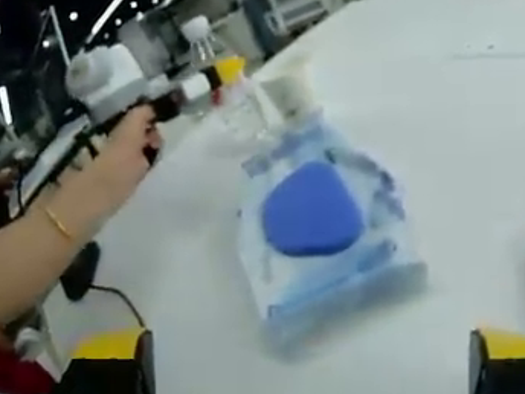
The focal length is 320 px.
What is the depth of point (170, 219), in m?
0.367
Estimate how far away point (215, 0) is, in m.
4.345
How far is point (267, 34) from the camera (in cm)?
328.6
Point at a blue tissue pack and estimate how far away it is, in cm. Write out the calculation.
Pixel: (327, 252)
Opposite edges: (241, 260), (397, 189)
Size in pixels = √((397 - 241)² + (260 - 189)²) = 171 px
Real size ≈ 12.8 cm
Depth = focal length × real size / size in pixels = 320 × 12.8 / 171 = 24.0 cm
